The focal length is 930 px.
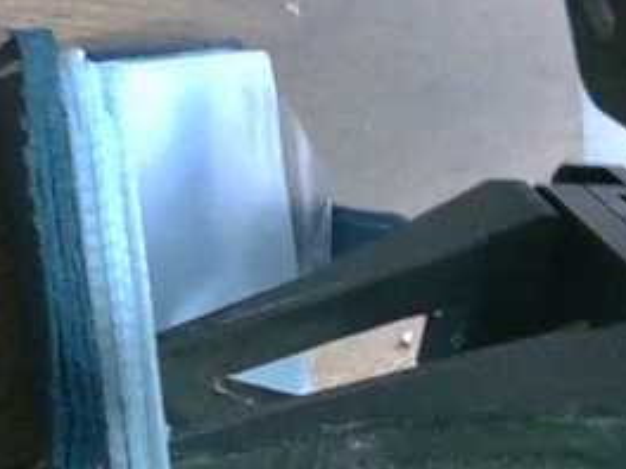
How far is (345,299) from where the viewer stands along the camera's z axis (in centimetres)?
16.3

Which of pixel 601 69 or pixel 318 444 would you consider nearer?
pixel 318 444

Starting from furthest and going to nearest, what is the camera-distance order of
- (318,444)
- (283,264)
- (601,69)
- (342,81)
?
(342,81)
(283,264)
(601,69)
(318,444)

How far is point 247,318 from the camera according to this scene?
0.160m

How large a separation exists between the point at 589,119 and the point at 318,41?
0.468 meters

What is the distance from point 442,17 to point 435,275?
244 mm

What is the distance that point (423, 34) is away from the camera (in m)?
0.364

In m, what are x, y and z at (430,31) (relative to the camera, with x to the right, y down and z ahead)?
(0.045, -0.080, 0.370)

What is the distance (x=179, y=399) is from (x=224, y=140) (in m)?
0.063

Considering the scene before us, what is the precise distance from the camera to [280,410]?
136 mm

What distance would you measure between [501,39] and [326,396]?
0.373m

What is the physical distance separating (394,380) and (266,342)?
33mm

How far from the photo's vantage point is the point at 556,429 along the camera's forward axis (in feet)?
0.417

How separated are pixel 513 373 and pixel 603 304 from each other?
0.034 meters

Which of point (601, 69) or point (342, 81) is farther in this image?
point (342, 81)

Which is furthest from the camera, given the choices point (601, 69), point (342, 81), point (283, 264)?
point (342, 81)

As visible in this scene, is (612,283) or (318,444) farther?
(612,283)

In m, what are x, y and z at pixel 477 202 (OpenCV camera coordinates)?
(0.030, -0.006, 0.177)

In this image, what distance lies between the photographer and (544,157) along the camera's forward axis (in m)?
0.564

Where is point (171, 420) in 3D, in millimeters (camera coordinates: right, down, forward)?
(-25, 33, 165)

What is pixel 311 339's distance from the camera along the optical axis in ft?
0.540

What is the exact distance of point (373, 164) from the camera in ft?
1.021

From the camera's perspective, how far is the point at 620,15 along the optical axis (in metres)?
0.143
